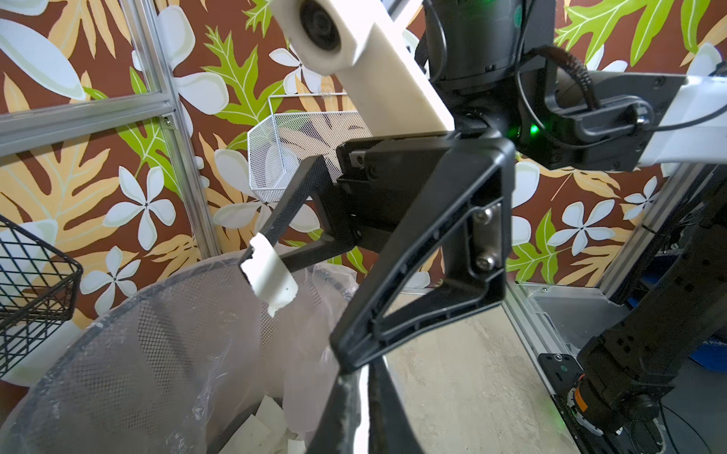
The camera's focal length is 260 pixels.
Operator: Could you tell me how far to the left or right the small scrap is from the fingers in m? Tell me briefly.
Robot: Maybe 0.048 m to the left.
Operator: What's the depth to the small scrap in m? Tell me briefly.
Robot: Roughly 0.133 m.
